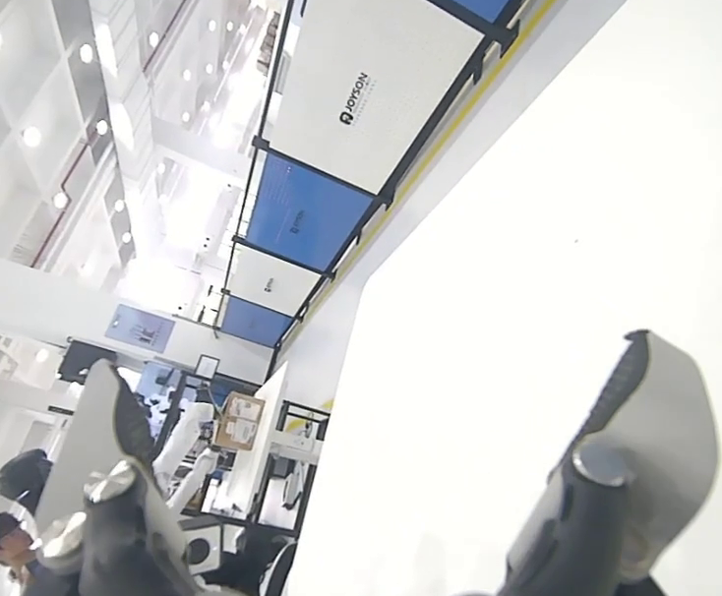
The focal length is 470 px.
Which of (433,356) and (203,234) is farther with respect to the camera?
(203,234)

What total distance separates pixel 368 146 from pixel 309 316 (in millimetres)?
1856

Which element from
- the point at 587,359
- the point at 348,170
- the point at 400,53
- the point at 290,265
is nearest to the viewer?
the point at 587,359

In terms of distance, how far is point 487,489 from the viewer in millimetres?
324

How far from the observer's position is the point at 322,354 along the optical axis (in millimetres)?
3454

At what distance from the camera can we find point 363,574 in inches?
17.85

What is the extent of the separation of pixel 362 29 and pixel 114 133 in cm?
602.1

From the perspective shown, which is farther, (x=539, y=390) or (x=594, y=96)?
(x=594, y=96)

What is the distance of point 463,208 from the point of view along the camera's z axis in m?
0.566

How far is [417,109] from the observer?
2.684 metres

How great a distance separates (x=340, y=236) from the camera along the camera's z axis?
12.090 ft

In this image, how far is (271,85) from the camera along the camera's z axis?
8.875ft

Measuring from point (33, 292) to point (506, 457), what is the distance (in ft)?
19.077

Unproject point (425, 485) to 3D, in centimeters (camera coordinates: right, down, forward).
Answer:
(6.6, 18.1, 40.9)

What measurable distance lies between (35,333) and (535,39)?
5.286m

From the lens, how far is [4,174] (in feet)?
20.302

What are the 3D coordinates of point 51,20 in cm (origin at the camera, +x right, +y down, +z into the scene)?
(-407.1, -363.8, 624.0)

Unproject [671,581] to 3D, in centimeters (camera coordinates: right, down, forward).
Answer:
(14.0, 12.7, 18.5)

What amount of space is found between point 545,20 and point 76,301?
16.569 feet

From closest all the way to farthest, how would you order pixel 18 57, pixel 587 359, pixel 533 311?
pixel 587 359 < pixel 533 311 < pixel 18 57

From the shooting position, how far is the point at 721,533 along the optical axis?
176 mm

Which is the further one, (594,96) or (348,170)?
(348,170)

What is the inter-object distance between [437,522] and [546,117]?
39.9 cm
